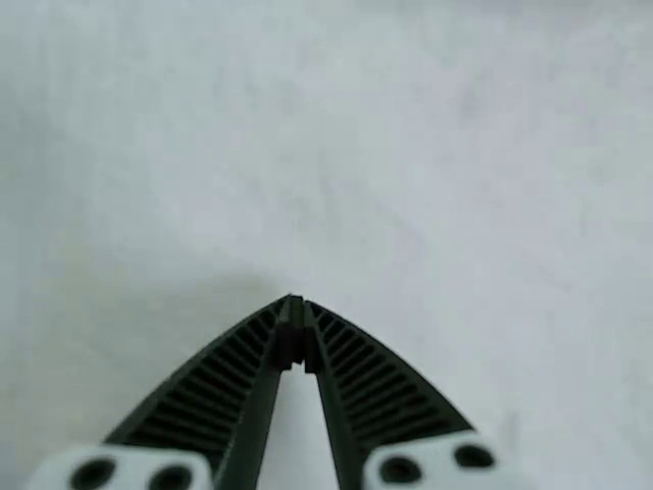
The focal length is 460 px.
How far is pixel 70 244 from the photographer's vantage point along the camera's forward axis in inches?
6.40

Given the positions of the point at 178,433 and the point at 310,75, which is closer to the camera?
the point at 178,433

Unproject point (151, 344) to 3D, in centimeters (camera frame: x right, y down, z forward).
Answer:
(-6.0, 3.4, 15.9)

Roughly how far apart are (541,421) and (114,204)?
0.536ft

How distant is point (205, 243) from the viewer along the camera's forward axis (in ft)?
0.536

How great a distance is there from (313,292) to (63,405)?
0.304ft

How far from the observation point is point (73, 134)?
0.550 feet

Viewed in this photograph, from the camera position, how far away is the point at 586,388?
15.3 cm

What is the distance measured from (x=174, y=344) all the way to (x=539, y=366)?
0.123m

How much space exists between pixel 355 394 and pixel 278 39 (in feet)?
0.443

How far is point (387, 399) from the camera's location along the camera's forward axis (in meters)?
0.092

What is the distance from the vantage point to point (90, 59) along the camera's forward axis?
0.171 m

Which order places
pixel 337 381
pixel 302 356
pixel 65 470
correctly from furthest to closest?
pixel 302 356 → pixel 337 381 → pixel 65 470

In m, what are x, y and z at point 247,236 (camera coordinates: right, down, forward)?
(-0.028, -0.003, 0.164)

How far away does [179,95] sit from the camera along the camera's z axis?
17.0cm

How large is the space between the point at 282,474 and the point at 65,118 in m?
0.145

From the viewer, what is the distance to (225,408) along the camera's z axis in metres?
0.090

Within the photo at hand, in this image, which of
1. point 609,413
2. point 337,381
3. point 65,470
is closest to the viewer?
point 65,470

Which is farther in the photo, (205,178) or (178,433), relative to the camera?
(205,178)

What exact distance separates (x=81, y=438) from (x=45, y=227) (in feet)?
0.242

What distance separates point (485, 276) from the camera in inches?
6.28

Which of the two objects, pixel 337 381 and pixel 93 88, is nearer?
pixel 337 381

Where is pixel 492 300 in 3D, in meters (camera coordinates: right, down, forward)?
(0.057, 0.019, 0.158)
